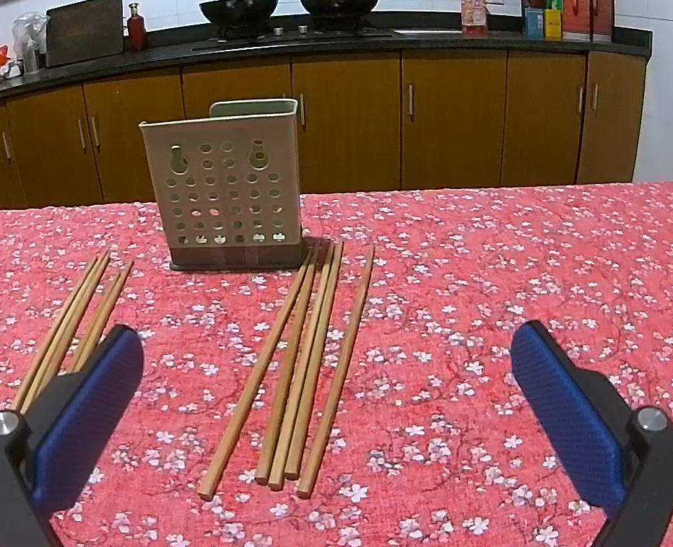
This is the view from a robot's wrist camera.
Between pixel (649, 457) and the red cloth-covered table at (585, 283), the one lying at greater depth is the red cloth-covered table at (585, 283).
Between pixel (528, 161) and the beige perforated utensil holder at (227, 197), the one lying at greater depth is pixel (528, 161).
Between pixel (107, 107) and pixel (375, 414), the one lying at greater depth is pixel (107, 107).
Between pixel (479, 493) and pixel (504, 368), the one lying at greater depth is pixel (504, 368).
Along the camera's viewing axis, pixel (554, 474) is twenty-one centimetres out.
